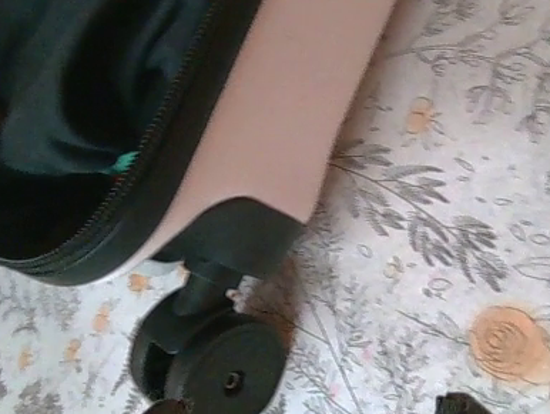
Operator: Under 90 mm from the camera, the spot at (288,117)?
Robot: no
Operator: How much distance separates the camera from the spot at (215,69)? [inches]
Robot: 6.7 in
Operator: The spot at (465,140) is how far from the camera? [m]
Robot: 0.230 m
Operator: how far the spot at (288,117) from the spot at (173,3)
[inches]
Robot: 2.2 in
